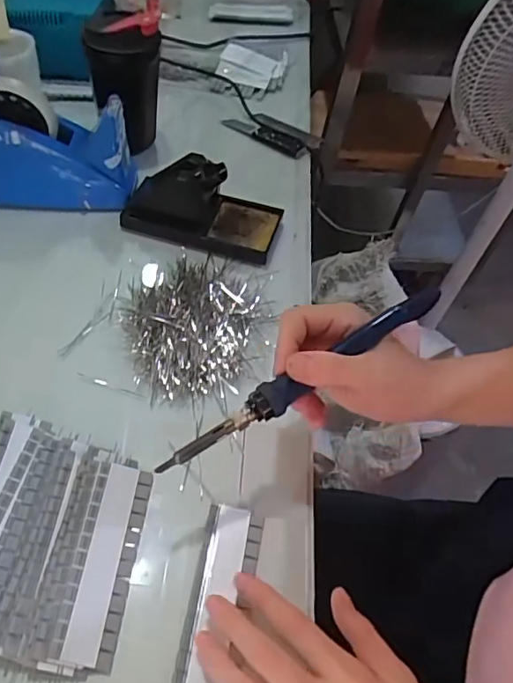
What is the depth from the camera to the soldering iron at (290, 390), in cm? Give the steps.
Edges: (157, 467), (439, 300)
Physical size across the view: about 20.9 cm
Size in the image = sqrt((439 - 157)^2 + (467 - 300)^2) = 328 px
Focal length: about 530 px
Distance from the camera = focal length * physical size / size in the image = 530 * 20.9 / 328 = 33.8 cm
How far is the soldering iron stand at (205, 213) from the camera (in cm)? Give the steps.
Edges: (139, 185), (279, 226)
Physical size across the view: about 14.9 cm
Size in the image = sqrt((279 - 139)^2 + (226 - 185)^2) = 146 px
Distance from the camera = focal length * physical size / size in the image = 530 * 14.9 / 146 = 54.1 cm
